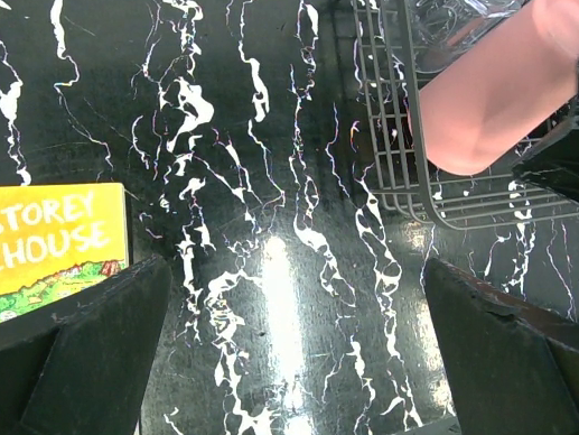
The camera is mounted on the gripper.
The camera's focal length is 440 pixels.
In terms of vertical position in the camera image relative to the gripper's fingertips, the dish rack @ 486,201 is further up.
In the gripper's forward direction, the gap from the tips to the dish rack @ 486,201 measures 0.196 meters.
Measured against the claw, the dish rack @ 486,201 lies right.
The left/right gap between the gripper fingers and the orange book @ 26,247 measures 0.176 meters to the left.
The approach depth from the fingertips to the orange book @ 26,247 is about 0.078 meters.
